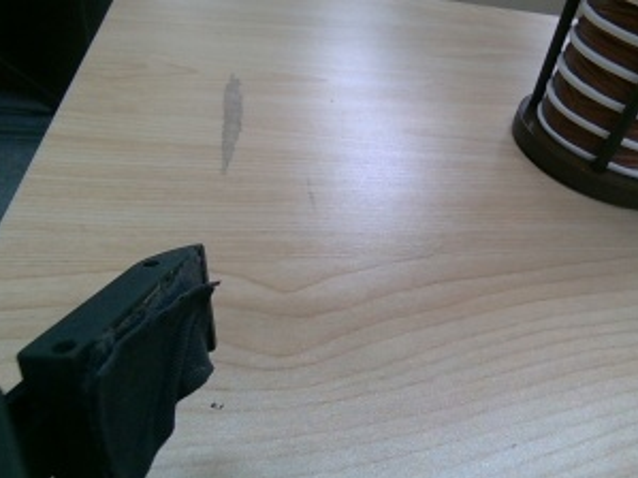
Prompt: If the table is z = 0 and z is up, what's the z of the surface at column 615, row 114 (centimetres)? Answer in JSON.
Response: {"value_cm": 4.0}

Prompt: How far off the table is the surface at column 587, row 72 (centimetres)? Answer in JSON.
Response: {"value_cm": 5.0}

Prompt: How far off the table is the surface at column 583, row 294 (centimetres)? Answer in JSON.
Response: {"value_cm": 0.0}

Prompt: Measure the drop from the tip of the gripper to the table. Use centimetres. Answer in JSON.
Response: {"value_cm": 4.3}

